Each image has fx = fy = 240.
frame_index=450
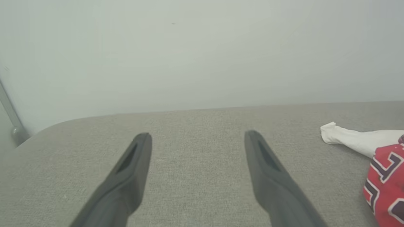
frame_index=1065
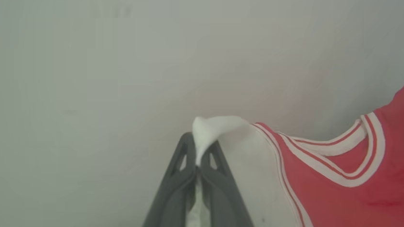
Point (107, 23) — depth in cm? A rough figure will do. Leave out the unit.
28
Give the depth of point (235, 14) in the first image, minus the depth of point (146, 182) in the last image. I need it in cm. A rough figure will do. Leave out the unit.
18
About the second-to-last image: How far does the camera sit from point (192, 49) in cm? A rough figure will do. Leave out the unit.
63
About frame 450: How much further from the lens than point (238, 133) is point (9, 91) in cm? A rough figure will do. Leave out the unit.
34
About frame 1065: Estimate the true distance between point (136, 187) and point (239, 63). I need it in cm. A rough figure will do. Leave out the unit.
28
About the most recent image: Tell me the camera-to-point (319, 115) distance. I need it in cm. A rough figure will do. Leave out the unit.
45
